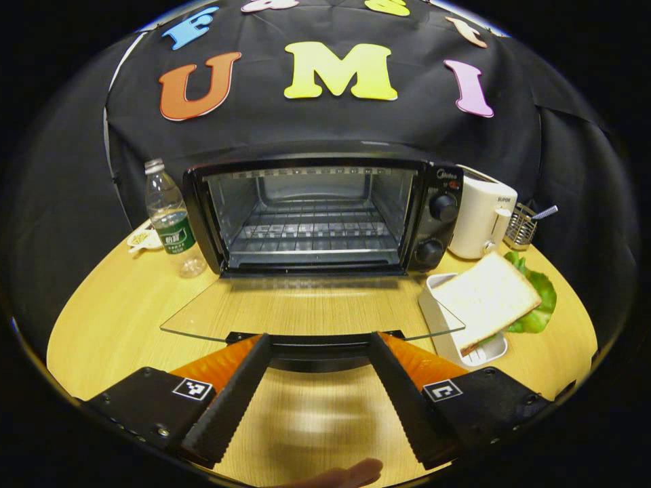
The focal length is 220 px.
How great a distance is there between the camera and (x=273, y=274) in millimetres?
291

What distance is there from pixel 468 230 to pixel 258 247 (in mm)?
341

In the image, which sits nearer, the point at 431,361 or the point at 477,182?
the point at 431,361

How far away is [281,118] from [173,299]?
0.607 m

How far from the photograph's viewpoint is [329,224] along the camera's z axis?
36.0 cm

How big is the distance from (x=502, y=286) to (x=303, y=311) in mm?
242

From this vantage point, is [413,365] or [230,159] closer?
[413,365]

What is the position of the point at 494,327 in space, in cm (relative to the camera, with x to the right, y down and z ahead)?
(17.0, 9.4, 15.2)

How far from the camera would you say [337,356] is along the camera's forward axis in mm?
141

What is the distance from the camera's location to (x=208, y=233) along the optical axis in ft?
0.812

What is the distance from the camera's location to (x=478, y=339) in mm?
157

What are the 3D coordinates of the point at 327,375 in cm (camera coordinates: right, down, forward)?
(0.2, 15.6, 18.7)

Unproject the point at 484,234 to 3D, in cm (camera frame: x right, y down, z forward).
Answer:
(27.4, -2.1, 30.0)

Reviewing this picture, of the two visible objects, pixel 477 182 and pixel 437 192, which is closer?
pixel 437 192

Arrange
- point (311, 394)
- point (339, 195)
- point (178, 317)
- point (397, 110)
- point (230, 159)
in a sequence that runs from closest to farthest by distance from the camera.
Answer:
point (311, 394) < point (230, 159) < point (178, 317) < point (339, 195) < point (397, 110)

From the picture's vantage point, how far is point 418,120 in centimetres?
55.3

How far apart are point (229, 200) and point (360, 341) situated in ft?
0.872

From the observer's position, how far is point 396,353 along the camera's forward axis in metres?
0.109

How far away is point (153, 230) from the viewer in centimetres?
41.4

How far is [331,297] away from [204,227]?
19.5 cm

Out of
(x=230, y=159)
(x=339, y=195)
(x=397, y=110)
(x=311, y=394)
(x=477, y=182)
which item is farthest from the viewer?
(x=397, y=110)

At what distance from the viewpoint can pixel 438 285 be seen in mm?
251

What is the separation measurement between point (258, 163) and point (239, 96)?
54.4cm
